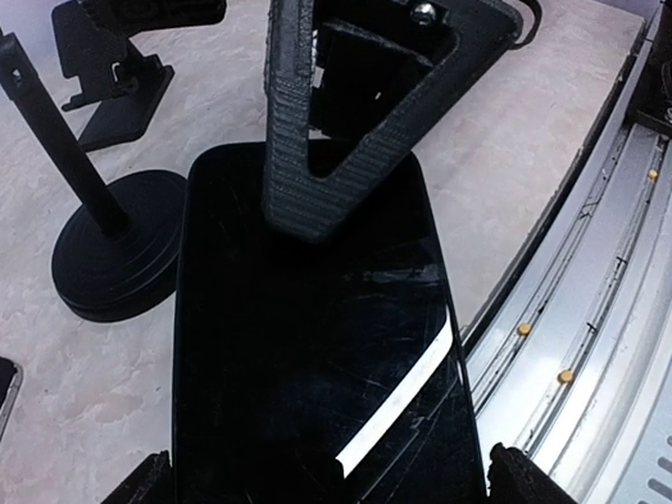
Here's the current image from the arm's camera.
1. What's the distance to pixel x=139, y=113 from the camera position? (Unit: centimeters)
35.6 cm or so.
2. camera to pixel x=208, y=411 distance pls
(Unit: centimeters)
I'd say 9.4 cm.
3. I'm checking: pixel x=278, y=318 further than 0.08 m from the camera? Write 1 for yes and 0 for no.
1
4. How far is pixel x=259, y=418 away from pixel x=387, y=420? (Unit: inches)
Just about 1.1 in.
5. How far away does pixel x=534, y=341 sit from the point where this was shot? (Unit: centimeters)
I'd estimate 19.3 cm.
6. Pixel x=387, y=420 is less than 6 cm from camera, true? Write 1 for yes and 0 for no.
0
